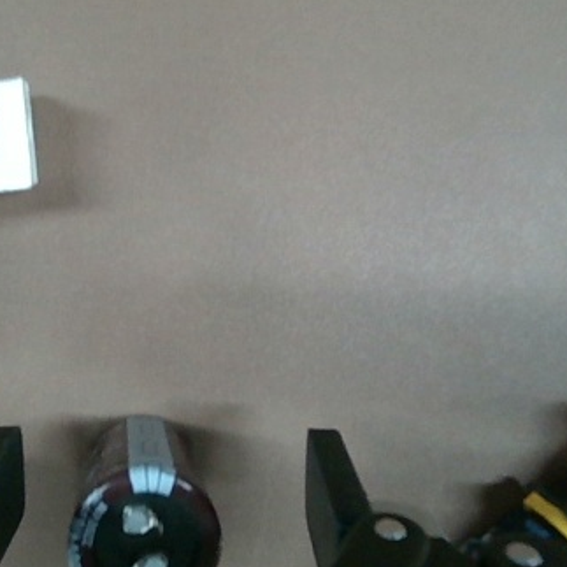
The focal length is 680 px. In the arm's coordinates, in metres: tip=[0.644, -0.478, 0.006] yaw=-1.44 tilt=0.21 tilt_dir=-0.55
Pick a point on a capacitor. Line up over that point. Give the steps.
Capacitor: at (143, 538)
Where the gripper would land: (162, 482)
Gap right in the image ≈ -0.006 m
Gap up in the image ≈ 0.001 m
Image right, in the arm's axes = (cos(yaw), sin(yaw)) = (cos(-1.44), sin(-1.44)) = (0.130, -0.991)
Image up, in the arm's axes = (-sin(yaw), cos(yaw)) = (0.991, 0.130)
Move = gap right × image right + gap up × image up = -0.006 × (0.130, -0.991) + 0.001 × (0.991, 0.130) = (0.000, 0.006) m
Goal = tip + move = (0.644, -0.478) + (0.000, 0.006) = (0.644, -0.472) m
Length of the move = √(0.000² + 0.006²) = 0.006 m
Lined up to begin with (within 0.02 m)? 0.006 < 0.02, so yes
